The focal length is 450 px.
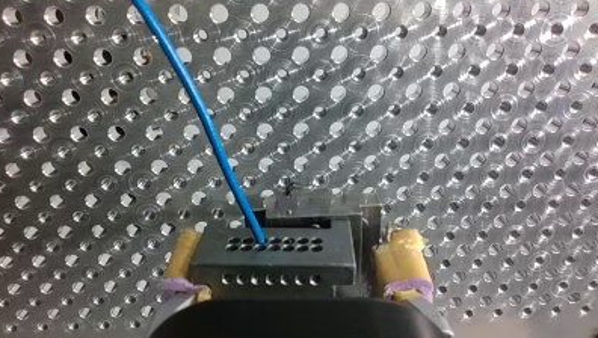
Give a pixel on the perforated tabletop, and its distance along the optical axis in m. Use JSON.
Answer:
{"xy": [461, 101], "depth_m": 0.247}

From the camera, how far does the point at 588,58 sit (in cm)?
24.0

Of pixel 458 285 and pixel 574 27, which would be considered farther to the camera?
pixel 458 285

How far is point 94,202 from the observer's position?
26.2 cm

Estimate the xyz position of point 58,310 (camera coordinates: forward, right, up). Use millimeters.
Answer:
(289, -155, -91)

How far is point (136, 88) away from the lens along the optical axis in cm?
23.7

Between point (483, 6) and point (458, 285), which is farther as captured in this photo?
point (458, 285)

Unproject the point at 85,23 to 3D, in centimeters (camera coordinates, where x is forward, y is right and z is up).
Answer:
(22.4, -10.4, 7.1)

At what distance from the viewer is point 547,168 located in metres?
0.264

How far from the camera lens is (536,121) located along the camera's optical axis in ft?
0.829

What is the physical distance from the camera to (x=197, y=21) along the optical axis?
0.740 ft

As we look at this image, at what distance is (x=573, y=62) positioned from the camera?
0.241 m

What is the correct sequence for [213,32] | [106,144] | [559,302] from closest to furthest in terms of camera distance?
[213,32]
[106,144]
[559,302]

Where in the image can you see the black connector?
[277, 252]

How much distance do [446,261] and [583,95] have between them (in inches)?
4.78

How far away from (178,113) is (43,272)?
13.6 centimetres

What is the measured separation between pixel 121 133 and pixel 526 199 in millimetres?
235

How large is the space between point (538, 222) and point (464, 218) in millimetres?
46

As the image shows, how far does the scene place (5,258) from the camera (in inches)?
10.76
